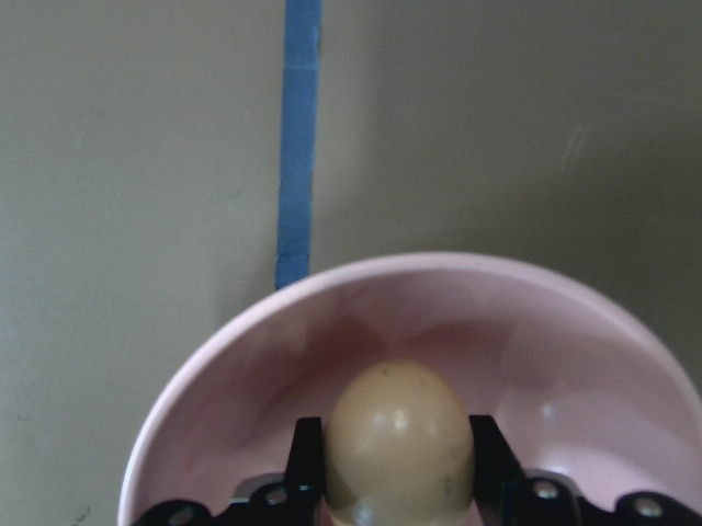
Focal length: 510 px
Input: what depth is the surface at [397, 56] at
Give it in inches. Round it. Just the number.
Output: 6
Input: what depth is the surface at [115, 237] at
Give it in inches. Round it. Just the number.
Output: 6
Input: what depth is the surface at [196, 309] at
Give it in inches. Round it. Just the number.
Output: 6
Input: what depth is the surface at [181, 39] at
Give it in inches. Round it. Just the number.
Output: 6
